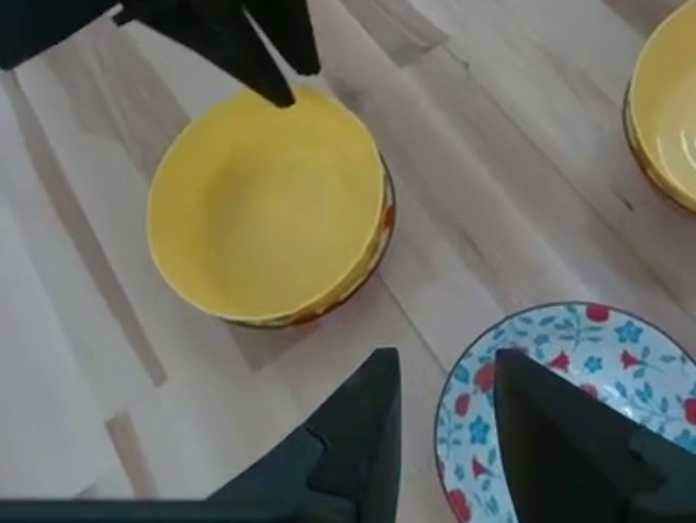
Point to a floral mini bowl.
(629, 367)
